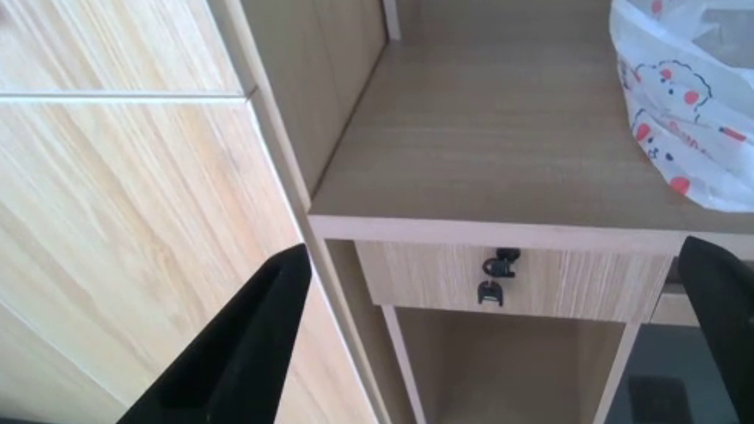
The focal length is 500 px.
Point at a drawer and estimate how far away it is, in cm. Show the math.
Position in the image: (573, 284)
Opposite edges: (364, 272), (658, 289)
Size in pixels = √((658 − 364)² + (289 − 272)²) = 294 px
True size ≈ 28.7 cm
Distance = focal length × true size ÷ size in pixels = 500 × 28.7 ÷ 294 = 48.8 cm
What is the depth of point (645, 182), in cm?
44.4
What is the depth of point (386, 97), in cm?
54.9
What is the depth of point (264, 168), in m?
0.407
